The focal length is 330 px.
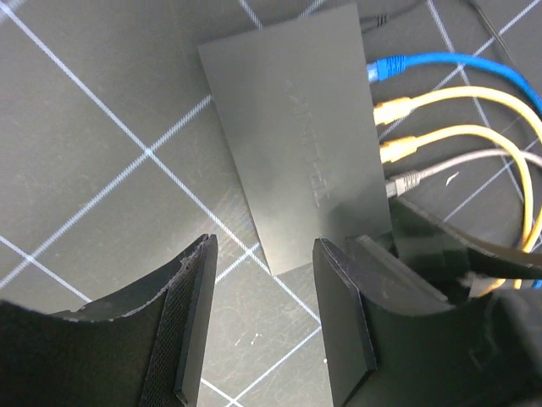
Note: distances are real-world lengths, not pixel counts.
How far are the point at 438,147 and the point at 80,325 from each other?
0.943 feet

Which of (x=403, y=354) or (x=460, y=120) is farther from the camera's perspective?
(x=460, y=120)

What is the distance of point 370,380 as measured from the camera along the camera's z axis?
2.93 inches

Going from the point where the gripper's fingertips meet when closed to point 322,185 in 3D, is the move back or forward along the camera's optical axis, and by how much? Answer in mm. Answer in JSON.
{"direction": "forward", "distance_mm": 80}

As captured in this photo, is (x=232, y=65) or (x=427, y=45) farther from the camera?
(x=427, y=45)

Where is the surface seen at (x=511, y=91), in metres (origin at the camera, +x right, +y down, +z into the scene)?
(0.199, -0.094, 0.273)

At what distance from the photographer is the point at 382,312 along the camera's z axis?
0.216ft

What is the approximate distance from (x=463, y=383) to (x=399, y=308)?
0.91 inches

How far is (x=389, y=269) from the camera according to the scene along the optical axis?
19.3cm

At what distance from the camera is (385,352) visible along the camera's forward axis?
6.5 centimetres

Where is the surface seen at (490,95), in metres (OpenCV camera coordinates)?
(0.172, -0.086, 0.258)

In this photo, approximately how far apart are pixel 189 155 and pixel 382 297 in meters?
0.178

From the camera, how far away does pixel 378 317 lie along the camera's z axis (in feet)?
0.222

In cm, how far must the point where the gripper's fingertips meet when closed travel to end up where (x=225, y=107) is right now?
9.7

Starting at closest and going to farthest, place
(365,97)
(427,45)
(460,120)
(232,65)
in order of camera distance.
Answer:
(232,65)
(365,97)
(427,45)
(460,120)

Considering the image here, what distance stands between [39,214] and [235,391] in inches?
8.57

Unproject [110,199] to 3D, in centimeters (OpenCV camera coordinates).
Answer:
(-10.9, -0.4, 22.3)

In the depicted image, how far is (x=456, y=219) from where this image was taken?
0.299m

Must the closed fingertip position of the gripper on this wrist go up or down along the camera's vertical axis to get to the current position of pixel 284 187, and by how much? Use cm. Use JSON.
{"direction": "up", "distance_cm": 3.0}

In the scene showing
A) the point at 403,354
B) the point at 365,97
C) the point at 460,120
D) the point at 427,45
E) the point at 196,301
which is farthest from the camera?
the point at 460,120

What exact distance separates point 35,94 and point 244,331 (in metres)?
0.226

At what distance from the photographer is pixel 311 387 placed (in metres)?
0.319

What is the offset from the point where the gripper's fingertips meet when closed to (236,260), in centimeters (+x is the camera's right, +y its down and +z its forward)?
(-2.4, 2.5, 11.0)

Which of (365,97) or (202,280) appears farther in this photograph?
(365,97)

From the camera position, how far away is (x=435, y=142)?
0.270 metres

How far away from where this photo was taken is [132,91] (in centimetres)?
20.7
